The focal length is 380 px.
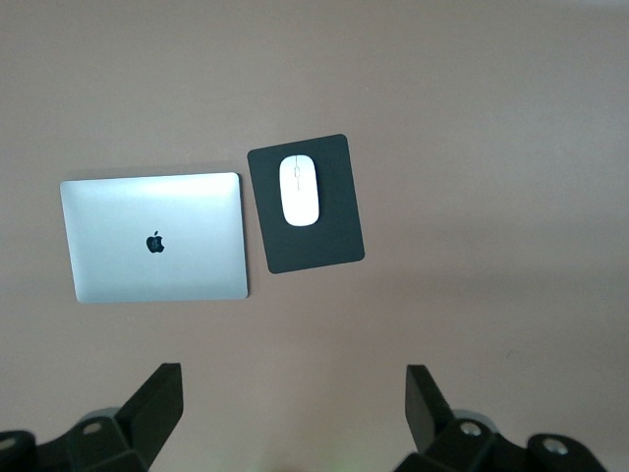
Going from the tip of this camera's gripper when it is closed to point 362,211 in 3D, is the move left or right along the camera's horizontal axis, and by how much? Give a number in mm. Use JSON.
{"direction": "right", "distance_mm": 83}

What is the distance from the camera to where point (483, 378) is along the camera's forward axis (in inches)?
25.95

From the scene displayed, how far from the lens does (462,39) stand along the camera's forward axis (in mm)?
582

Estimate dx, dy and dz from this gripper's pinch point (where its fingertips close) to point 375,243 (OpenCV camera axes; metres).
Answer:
(0.107, -0.057, 0.467)

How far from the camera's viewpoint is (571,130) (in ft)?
1.952

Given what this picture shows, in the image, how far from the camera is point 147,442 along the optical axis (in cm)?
12.3

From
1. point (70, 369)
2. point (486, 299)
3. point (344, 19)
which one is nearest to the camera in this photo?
point (344, 19)

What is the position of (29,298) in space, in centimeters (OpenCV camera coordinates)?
(-50.8, 10.3, 66.6)

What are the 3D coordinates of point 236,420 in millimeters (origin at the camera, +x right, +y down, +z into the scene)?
(-147, 326, 687)

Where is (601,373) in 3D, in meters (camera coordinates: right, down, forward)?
(0.490, 0.229, 0.650)

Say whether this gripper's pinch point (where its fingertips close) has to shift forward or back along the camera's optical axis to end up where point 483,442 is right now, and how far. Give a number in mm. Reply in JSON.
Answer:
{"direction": "back", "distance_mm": 66}

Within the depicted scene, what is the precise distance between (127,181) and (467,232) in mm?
565

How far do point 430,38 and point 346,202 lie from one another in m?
0.282

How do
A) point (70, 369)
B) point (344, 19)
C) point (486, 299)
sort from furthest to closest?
point (70, 369) → point (486, 299) → point (344, 19)

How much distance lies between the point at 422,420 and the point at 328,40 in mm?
592

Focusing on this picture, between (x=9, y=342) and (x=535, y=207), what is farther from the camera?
(x=9, y=342)

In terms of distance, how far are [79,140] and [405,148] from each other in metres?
0.534

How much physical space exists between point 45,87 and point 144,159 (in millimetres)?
196

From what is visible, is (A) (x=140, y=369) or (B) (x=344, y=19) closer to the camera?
(B) (x=344, y=19)

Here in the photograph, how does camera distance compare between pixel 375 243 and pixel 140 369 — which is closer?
pixel 375 243

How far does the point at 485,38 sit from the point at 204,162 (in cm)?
48.0

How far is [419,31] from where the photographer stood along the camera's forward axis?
58.2 cm

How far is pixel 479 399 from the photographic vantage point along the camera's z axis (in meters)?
0.665

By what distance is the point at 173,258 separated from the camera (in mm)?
640

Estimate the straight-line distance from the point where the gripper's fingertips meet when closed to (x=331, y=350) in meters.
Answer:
0.515

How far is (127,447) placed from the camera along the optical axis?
0.304 feet

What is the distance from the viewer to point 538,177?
607 millimetres
